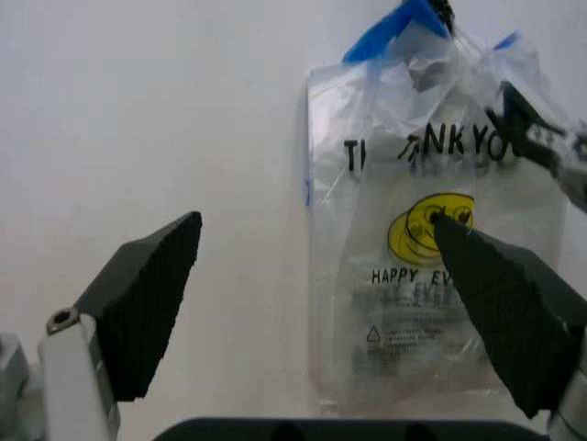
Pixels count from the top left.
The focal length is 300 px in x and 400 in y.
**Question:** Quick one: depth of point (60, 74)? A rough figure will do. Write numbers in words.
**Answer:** Thirty-six centimetres

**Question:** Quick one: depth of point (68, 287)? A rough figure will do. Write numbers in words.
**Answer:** Thirty-nine centimetres

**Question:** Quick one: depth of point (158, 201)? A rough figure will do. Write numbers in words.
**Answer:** Thirty-nine centimetres

